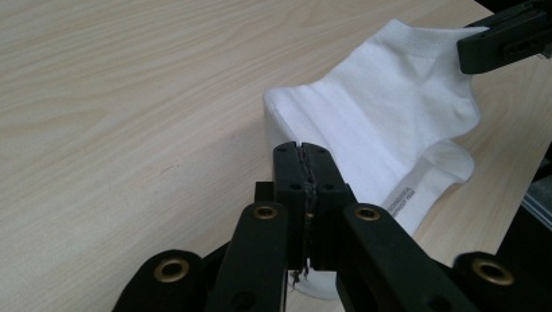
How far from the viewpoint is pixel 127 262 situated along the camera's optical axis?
147 millimetres

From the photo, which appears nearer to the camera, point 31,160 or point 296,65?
point 31,160

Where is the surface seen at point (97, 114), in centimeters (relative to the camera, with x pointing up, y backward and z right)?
(2.6, -18.6, -11.5)

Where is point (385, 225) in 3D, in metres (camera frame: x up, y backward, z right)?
(-0.016, -0.067, 0.025)

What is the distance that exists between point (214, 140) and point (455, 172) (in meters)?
0.182

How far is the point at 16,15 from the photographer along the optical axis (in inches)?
8.42

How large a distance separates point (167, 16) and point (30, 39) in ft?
0.331

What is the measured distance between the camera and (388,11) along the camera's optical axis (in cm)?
34.9

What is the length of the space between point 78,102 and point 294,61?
0.553 feet

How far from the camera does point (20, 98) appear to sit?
0.179 metres

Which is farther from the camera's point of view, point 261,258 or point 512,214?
point 512,214

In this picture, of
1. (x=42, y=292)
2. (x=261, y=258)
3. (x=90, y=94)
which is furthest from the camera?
(x=90, y=94)

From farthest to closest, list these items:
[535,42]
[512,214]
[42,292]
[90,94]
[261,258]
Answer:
1. [512,214]
2. [90,94]
3. [535,42]
4. [42,292]
5. [261,258]

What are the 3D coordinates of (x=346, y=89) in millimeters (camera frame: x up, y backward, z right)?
(43, -187, 45)

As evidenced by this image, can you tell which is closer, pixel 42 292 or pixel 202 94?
pixel 42 292

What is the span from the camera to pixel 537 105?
312 millimetres

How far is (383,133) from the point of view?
7.11 inches

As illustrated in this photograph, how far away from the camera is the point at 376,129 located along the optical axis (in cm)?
18.1

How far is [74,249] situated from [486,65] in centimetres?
24.4

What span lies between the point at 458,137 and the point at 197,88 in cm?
22.4

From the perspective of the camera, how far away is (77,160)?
0.167 m

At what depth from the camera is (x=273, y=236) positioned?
0.063 m

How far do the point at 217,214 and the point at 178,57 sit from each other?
134 mm
